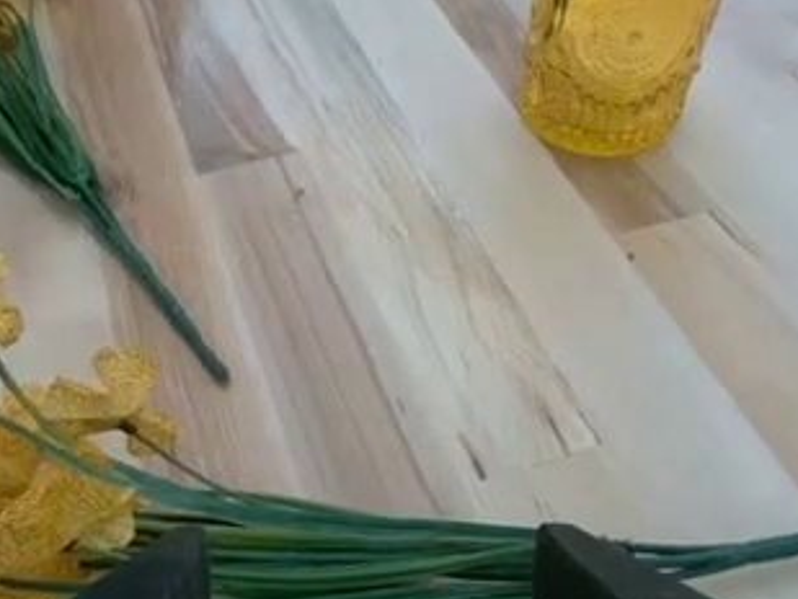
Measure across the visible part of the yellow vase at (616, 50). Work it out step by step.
Real size ≈ 6.2 cm
Edge pixels: (529, 41), (701, 60)
Apparent size = √((701 − 529)² + (60 − 41)²) = 173 px
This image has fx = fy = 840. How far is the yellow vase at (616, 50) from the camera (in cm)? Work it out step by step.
Distance from the camera = focal length × real size ÷ apparent size = 840 × 6.2 ÷ 173 = 30.1 cm
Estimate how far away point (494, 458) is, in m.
0.250
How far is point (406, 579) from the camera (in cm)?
20.6
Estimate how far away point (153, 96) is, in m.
0.373
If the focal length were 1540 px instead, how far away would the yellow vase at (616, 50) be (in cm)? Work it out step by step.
Distance from the camera = focal length × real size ÷ apparent size = 1540 × 6.2 ÷ 173 = 55.2 cm
